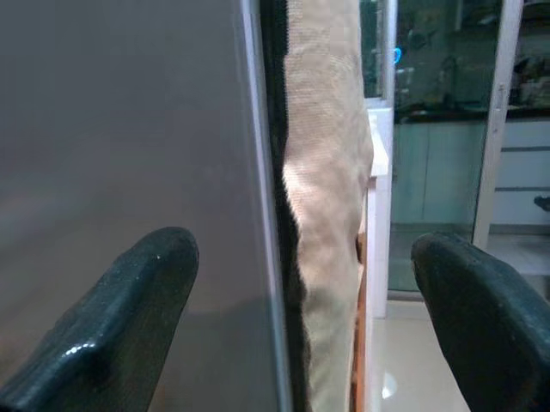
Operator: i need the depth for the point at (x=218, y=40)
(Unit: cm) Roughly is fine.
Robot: 19 cm
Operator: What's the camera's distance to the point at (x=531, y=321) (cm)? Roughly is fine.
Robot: 6 cm
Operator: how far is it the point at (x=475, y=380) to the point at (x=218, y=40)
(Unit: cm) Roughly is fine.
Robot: 18 cm
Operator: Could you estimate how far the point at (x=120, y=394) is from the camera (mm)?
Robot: 62 mm
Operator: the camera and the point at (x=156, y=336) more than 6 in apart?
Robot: no
